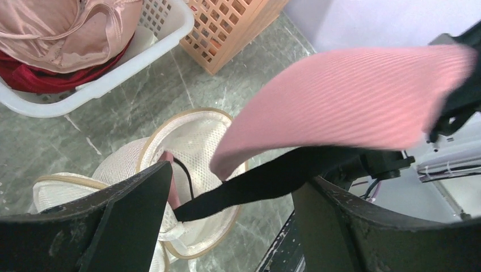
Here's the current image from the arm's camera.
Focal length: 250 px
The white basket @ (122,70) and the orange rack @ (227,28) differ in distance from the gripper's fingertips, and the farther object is the orange rack.
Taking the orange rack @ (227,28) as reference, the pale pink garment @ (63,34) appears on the left side in the photo.
